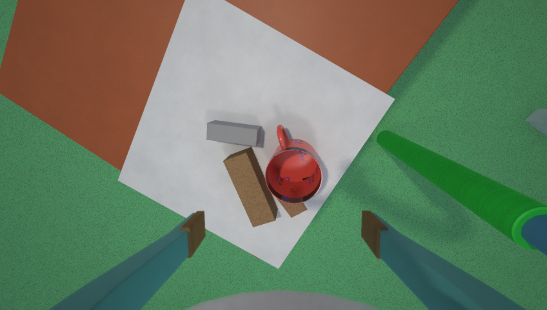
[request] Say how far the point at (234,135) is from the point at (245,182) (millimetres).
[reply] 91
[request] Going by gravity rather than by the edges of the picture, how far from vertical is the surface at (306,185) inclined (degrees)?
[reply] 1
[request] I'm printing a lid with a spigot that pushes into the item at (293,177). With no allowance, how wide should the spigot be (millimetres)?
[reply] 92
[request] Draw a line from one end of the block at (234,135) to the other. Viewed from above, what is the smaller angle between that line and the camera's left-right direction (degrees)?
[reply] 6
